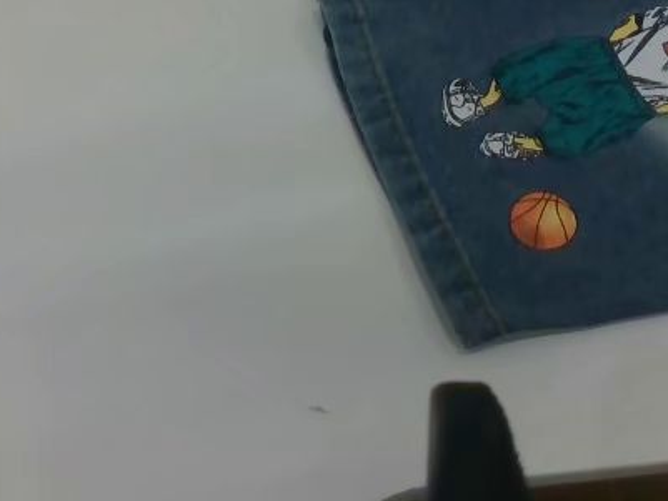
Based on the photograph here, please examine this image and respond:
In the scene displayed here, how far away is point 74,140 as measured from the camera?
0.47 metres

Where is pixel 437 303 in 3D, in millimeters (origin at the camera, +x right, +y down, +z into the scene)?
(42, 22, 419)

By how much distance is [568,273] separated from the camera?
0.41 m

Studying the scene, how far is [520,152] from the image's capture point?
0.44 metres

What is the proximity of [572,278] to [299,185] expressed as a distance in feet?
0.40

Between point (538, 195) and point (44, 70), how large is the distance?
239 millimetres

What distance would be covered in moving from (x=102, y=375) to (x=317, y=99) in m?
0.16

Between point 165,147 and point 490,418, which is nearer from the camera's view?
point 490,418

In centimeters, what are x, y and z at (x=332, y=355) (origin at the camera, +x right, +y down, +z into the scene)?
(-0.1, 4.2, 41.0)

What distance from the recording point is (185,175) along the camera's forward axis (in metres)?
0.45

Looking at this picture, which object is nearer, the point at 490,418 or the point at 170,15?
the point at 490,418

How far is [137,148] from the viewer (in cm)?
46.2

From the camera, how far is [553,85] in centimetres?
45.6

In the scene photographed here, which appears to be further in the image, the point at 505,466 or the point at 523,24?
the point at 523,24

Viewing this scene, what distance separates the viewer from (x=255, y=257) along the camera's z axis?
0.43 m

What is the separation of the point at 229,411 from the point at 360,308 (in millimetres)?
68

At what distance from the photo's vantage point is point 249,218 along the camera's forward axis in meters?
0.44

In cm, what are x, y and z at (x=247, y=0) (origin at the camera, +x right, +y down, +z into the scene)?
(-4.3, -12.3, 49.9)

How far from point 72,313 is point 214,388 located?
0.231 feet

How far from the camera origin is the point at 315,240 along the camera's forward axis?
435mm

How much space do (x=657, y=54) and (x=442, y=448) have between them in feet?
1.30
